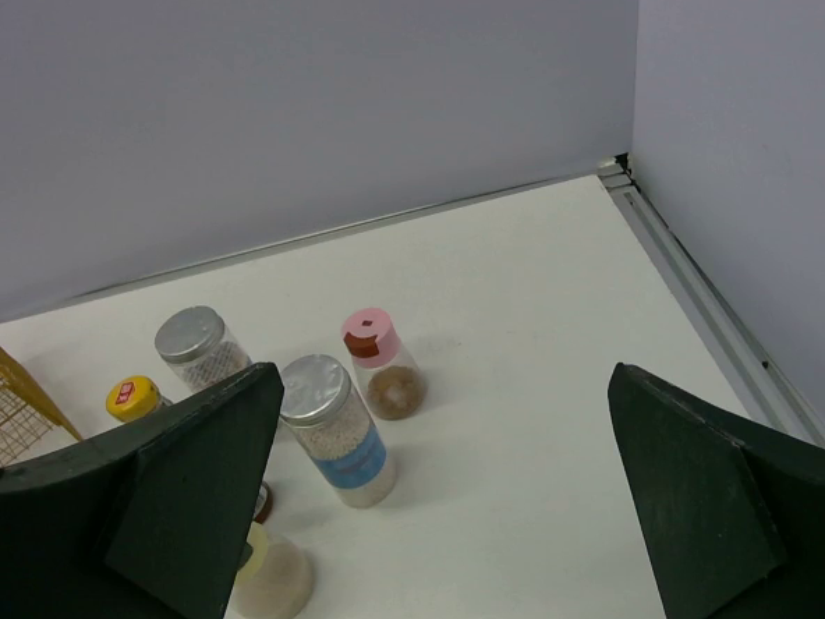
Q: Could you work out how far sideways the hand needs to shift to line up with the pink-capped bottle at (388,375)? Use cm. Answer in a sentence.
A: The lateral move that lines the hand up with the pink-capped bottle at (388,375) is 5.0 centimetres left.
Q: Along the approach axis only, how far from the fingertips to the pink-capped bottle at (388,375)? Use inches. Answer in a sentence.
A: The remaining forward travel before the fingers are even with the pink-capped bottle at (388,375) is 7.7 inches.
